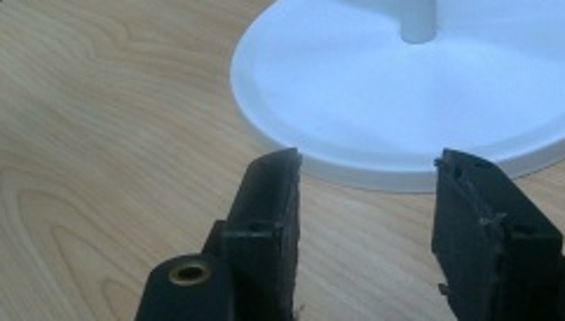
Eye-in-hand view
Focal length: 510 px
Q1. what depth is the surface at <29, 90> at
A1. ~34.9 cm

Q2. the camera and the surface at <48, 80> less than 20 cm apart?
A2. no

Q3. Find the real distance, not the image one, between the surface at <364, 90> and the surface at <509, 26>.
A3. ~8.8 cm

